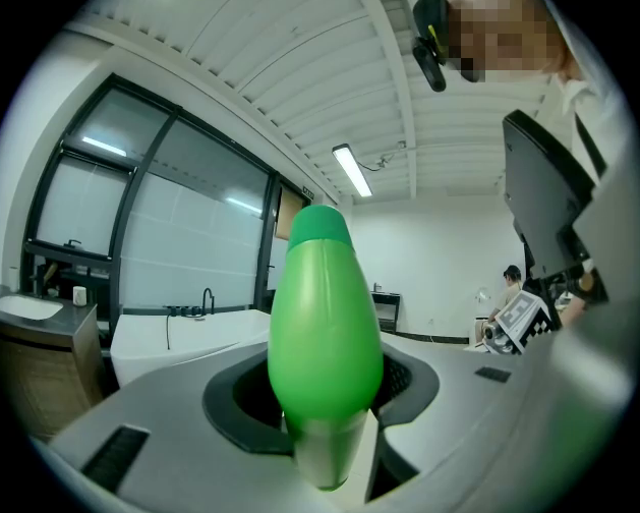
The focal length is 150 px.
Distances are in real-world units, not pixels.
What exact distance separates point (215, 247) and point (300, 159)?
162.4cm

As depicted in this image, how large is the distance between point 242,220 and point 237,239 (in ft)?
0.822

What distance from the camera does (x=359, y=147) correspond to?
1.796m

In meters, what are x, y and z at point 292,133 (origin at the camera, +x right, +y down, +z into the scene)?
(-0.353, -1.587, 1.656)

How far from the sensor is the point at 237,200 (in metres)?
1.674

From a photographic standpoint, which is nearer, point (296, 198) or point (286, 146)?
point (286, 146)

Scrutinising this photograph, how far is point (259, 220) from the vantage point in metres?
1.966

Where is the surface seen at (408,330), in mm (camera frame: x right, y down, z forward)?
(1545, 1291, 2321)

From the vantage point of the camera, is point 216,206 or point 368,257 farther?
point 368,257

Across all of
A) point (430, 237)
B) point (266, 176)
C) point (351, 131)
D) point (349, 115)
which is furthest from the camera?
point (430, 237)

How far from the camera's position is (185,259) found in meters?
1.185

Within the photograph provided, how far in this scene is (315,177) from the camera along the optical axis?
91.20 inches

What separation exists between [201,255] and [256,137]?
1.471 meters

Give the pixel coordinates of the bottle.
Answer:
(324, 332)

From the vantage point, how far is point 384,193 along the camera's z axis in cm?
282.4

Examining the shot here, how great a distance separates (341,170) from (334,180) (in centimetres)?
33.8

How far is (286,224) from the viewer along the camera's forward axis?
7.645 ft

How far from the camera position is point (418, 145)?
1549 millimetres
